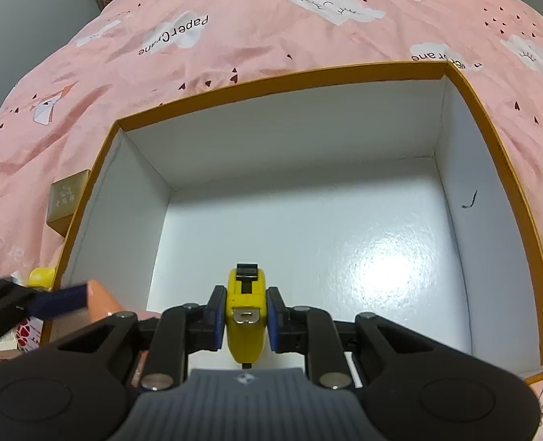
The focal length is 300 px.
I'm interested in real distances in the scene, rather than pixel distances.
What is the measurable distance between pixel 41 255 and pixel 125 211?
15.9cm

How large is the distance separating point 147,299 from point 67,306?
116 mm

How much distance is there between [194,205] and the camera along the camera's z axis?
315 mm

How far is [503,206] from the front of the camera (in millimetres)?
143

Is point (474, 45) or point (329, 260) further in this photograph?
point (474, 45)

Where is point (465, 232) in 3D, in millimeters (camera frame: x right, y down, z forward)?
(157, 9, 208)

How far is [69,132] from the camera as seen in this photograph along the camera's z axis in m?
0.384

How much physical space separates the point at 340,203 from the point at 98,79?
504 mm

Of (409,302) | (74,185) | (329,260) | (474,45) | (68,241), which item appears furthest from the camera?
(474,45)

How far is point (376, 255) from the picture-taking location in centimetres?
24.5

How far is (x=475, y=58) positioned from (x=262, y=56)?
1.412ft

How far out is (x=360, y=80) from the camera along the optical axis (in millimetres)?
206

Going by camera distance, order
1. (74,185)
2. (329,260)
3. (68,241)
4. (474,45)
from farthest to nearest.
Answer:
1. (474,45)
2. (74,185)
3. (329,260)
4. (68,241)

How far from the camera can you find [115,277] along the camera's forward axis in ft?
0.761

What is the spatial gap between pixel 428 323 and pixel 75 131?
0.486 metres

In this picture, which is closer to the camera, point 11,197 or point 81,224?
point 81,224

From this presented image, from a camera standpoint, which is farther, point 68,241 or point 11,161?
point 11,161

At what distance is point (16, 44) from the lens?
3.174 feet

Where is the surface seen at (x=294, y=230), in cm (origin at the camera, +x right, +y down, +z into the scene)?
(2.1, 0.9, 27.3)

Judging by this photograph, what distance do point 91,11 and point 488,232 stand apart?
93.29 inches

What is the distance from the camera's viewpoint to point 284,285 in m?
0.252

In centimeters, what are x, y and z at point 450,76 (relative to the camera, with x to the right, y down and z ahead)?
(13.8, -10.9, 18.2)

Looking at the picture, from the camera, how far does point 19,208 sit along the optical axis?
0.300 metres
